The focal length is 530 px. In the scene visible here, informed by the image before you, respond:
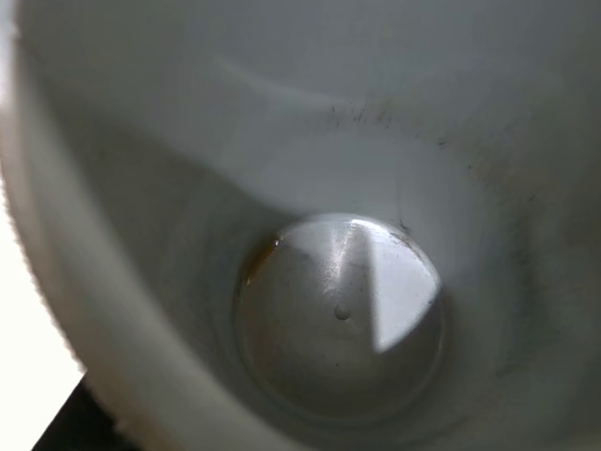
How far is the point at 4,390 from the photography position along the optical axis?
0.144m

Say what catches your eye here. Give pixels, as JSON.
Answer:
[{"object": "white cup", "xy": [340, 315]}]

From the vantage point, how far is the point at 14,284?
15.5 cm

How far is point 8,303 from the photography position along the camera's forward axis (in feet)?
0.500

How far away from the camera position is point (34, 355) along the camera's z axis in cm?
14.7

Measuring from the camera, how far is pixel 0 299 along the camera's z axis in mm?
153
